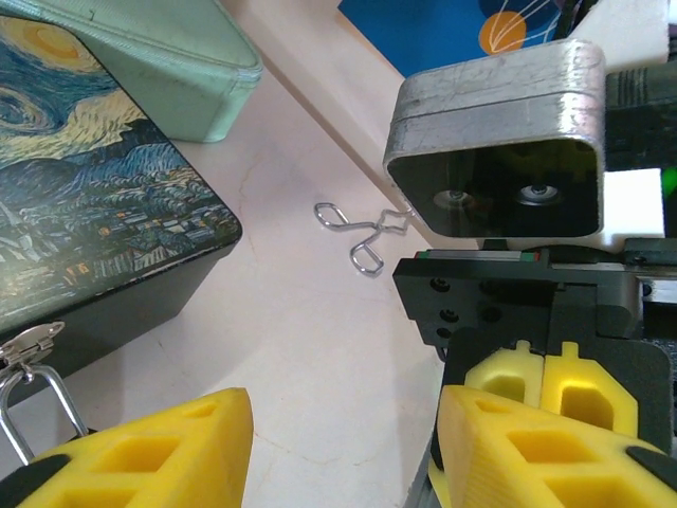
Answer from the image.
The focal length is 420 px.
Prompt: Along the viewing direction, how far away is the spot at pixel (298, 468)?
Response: It's roughly 10in from the lens.

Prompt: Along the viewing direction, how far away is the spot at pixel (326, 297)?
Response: It's roughly 15in from the lens.

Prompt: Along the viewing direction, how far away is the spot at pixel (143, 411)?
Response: It's roughly 9in from the lens.

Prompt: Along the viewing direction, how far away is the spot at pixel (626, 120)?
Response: It's roughly 3in from the lens.

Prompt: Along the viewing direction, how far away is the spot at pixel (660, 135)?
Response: It's roughly 3in from the lens.

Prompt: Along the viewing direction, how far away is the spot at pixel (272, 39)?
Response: It's roughly 28in from the lens.

